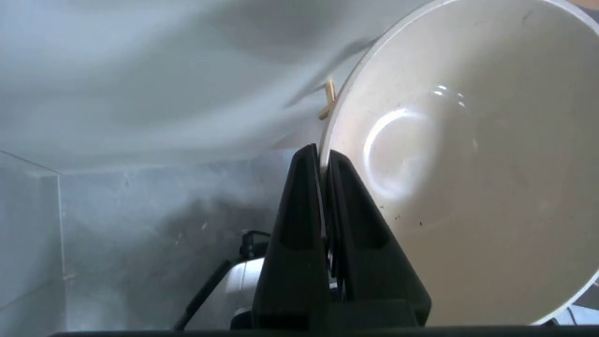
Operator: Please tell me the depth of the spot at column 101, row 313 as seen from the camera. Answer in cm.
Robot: Looks like 70.1 cm.
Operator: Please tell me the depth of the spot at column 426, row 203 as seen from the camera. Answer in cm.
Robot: Looks like 19.1 cm.
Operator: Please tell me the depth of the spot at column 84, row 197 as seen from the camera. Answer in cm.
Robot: Looks like 69.4 cm.
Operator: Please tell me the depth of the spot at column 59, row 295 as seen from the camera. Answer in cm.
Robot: Looks like 64.0 cm.
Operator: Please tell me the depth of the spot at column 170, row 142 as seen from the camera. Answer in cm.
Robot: Looks like 50.9 cm.
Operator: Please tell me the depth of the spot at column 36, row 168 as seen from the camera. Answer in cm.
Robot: Looks like 51.3 cm.
